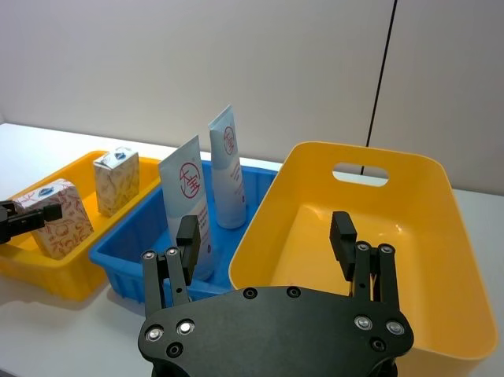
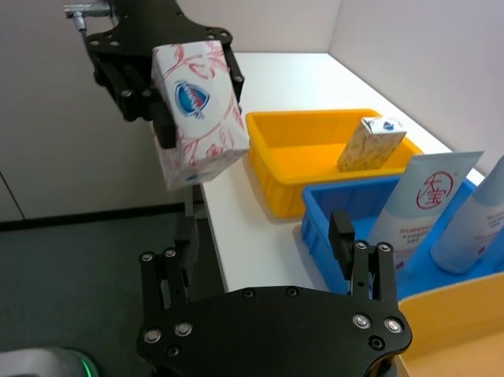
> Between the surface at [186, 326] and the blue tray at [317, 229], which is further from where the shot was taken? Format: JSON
{"estimate": "blue tray at [317, 229]"}
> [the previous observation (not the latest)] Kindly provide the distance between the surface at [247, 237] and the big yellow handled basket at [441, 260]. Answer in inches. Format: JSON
{"estimate_in": 8.3}
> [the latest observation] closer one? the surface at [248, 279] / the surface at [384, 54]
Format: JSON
{"estimate": "surface at [248, 279]"}
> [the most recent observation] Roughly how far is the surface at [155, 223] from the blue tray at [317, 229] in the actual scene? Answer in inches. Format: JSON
{"estimate_in": 42.2}
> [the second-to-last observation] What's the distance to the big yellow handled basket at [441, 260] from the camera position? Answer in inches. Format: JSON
{"estimate_in": 12.8}
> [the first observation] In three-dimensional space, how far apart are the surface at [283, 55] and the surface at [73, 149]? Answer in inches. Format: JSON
{"estimate_in": 20.5}
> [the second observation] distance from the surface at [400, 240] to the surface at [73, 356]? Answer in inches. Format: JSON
{"estimate_in": 30.9}
